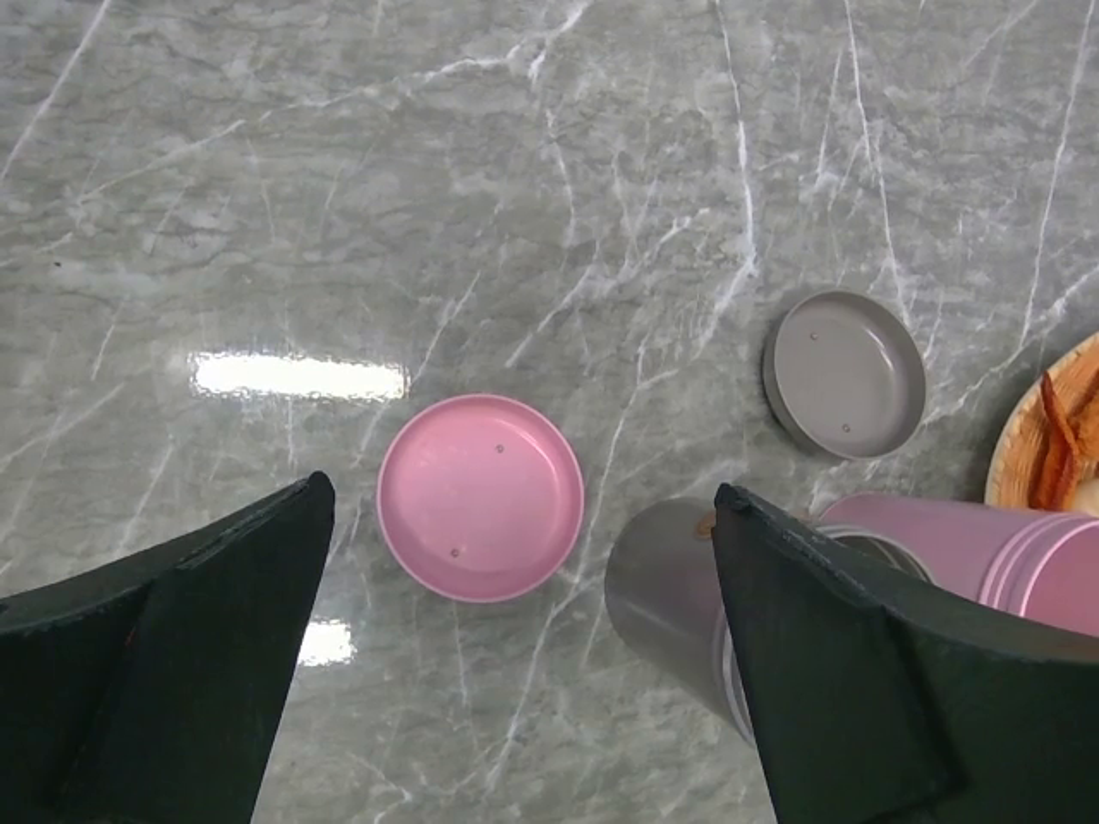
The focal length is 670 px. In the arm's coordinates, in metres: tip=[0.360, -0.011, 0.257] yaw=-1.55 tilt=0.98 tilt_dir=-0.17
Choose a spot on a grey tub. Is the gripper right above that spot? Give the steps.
Grey tub: pixel (670, 603)
Spot straight below the gripper: (427, 477)
Gap right in the picture ≈ 0.112 m
Gap up in the picture ≈ -0.059 m
Picture right, in the arm's axes = (cos(yaw), sin(yaw)) = (cos(-1.55), sin(-1.55)) = (0.021, -1.000)
Picture up, in the arm's axes = (-sin(yaw), cos(yaw)) = (1.000, 0.021)
Move = gap right · picture right + gap up · picture up = 0.112 · (0.021, -1.000) + (-0.059) · (1.000, 0.021) = (-0.057, -0.113) m
Goal = tip + move = (0.360, -0.011) + (-0.057, -0.113) = (0.303, -0.124) m
Length of the move = √((-0.057)² + (-0.113)²) = 0.127 m
Lined up (within 0.02 m)? 0.127 ≥ 0.02, so no
